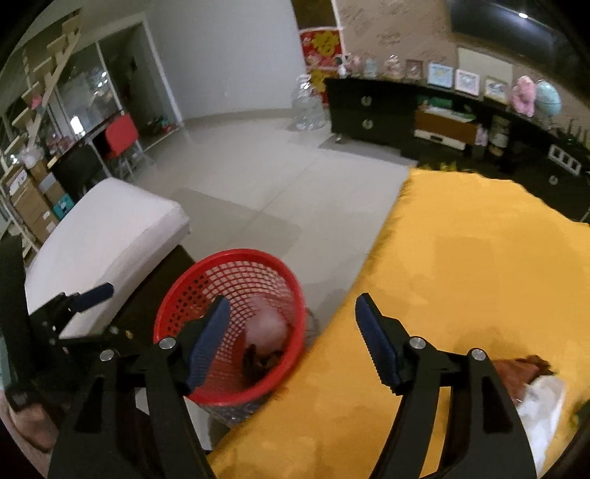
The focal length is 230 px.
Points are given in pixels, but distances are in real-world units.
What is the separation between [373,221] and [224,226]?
616 millimetres

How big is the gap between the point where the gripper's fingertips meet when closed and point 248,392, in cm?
11.7

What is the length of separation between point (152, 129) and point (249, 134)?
2.748 m

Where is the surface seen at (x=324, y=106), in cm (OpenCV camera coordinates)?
(23.7, -102.2, 147.9)

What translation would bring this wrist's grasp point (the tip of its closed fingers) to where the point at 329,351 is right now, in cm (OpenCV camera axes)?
(3.5, 7.0, 7.2)

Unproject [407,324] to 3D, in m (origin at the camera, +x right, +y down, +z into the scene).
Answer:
(0.117, 0.084, 0.201)

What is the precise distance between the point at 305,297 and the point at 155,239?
444mm

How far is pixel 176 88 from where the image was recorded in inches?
90.38

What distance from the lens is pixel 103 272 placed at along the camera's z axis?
31.0cm

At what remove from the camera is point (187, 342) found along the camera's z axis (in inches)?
2.95

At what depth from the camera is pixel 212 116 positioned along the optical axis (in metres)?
2.381

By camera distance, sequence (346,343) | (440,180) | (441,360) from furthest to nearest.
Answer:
(440,180)
(346,343)
(441,360)

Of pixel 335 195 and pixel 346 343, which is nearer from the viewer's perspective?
pixel 346 343

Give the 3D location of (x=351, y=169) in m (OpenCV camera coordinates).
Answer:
(0.285, -0.356, 1.051)

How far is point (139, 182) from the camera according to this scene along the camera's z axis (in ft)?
5.627

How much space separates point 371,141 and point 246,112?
1.483 metres

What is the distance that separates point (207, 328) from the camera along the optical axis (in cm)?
8.5

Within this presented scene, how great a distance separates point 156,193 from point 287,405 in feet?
5.523

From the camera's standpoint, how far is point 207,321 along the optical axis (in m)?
0.088

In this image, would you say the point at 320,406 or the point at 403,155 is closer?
the point at 320,406

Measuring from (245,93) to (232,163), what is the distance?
1070 mm

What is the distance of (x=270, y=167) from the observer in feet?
4.021

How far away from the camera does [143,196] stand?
453mm

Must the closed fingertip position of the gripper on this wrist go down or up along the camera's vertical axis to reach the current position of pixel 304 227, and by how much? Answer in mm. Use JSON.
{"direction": "up", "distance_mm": 91}

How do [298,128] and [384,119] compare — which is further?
[298,128]

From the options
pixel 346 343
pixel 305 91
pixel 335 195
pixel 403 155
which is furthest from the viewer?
pixel 305 91

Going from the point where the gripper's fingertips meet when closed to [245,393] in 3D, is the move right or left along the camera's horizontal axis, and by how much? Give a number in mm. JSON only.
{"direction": "left", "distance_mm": 45}
